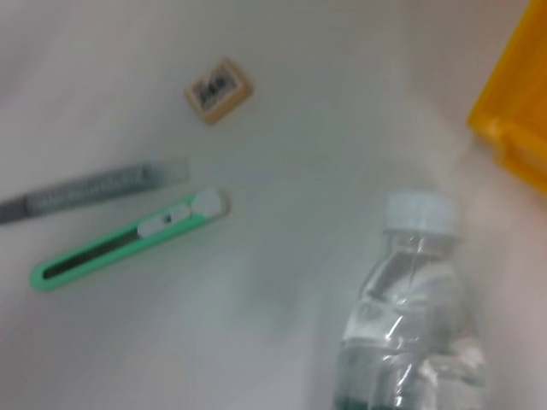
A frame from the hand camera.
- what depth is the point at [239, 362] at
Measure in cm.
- 26.4 cm
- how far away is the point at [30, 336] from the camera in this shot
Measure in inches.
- 11.7 in
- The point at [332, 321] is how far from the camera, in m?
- 0.254 m
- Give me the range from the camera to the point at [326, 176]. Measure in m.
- 0.264 m
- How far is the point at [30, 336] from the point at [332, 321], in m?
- 0.175 m
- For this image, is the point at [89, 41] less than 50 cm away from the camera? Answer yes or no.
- yes
